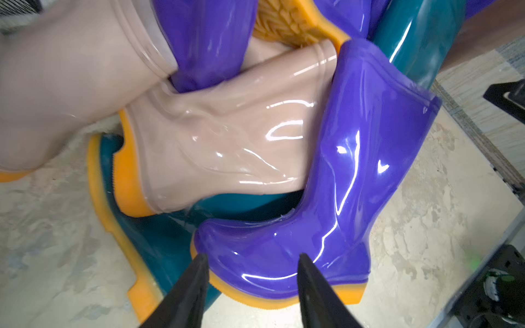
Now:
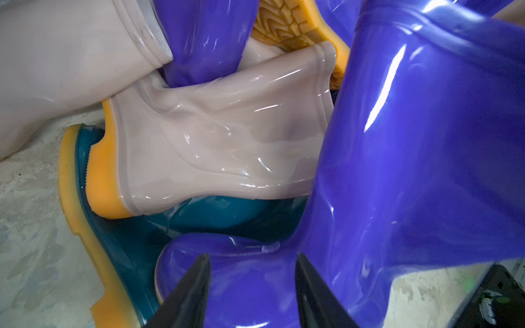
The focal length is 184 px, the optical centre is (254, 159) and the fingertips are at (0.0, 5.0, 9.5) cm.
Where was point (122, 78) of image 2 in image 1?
[133, 91]
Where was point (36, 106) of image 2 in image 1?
[61, 121]
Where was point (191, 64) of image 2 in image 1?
[196, 70]
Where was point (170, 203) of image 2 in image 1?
[188, 201]
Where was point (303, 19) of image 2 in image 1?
[302, 19]
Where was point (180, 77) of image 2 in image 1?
[186, 82]
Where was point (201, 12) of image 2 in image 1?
[202, 25]
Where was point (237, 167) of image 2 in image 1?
[245, 167]
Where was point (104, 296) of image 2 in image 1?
[136, 282]
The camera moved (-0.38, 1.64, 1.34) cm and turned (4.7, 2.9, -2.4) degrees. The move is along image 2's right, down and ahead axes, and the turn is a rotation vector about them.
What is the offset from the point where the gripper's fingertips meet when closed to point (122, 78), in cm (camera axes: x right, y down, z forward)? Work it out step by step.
Same point in image 1: (133, 91)
Lens distortion: small
With the camera's turn undone = (133, 91) rotated by (-4.7, -2.9, 2.4) degrees = (126, 100)
Parallax in y = 100 - 78 = 22 px
Pixels from centre = 100 - 159 = -59 px
Depth = (focal length × move down - pixels from centre × move ahead) / parallax = (184 × 1.64 - (-59) × 1.34) / 22 = (301.76 - (-79.06)) / 22 = 380.82 / 22 = 17.3 cm
Right of the camera ≈ -12.4 cm
Down from the camera ≈ -7.1 cm
From the fingertips = (right, down, depth) - fingertips = (-12.4, -7.1, 17.3) - (0.0, 5.0, 9.5) = (-12.4, -12.1, 7.8) cm
Between the fingers? no
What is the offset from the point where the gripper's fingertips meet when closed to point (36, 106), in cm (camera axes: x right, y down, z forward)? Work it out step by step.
Same point in image 1: (61, 121)
Lens distortion: small
With the camera's turn undone = (61, 121) rotated by (-4.7, -2.9, 2.4) degrees = (45, 126)
Parallax in y = 126 - 106 = 20 px
Pixels from centre = 126 - 159 = -33 px
Depth = (focal length × move down - pixels from centre × move ahead) / parallax = (184 × 1.64 - (-33) × 1.34) / 20 = (301.76 - (-44.22)) / 20 = 345.98 / 20 = 17.3 cm
Right of the camera ≈ -20.6 cm
Down from the camera ≈ -4.7 cm
From the fingertips = (right, down, depth) - fingertips = (-20.6, -4.7, 17.3) - (0.0, 5.0, 9.5) = (-20.6, -9.7, 7.8) cm
Between the fingers? no
